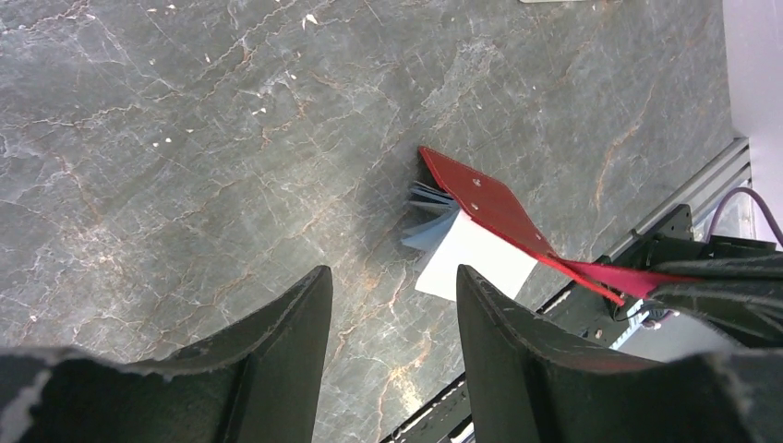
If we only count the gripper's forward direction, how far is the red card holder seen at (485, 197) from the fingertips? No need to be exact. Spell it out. thirteen centimetres
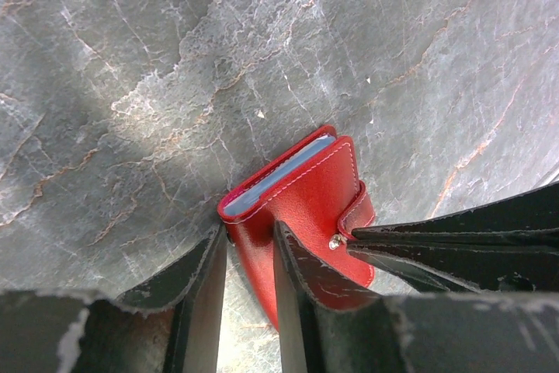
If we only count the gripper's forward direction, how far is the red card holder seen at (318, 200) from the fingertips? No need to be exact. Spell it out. two centimetres
